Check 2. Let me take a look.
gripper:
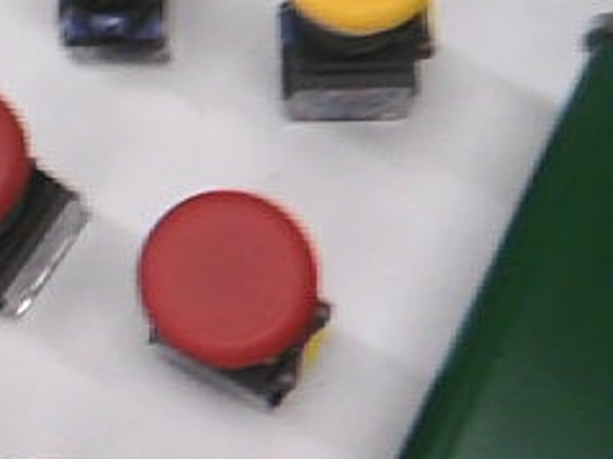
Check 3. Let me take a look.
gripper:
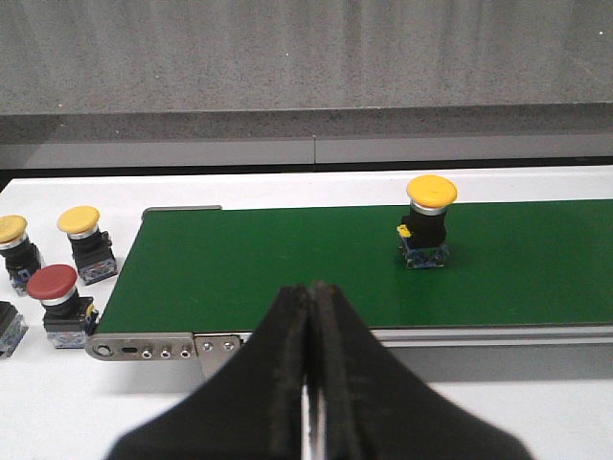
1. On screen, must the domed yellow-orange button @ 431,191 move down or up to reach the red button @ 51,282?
down
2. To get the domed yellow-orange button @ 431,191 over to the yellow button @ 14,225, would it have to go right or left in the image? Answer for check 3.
left
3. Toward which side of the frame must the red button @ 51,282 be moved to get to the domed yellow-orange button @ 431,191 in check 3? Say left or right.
right
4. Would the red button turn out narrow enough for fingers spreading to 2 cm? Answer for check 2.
nope
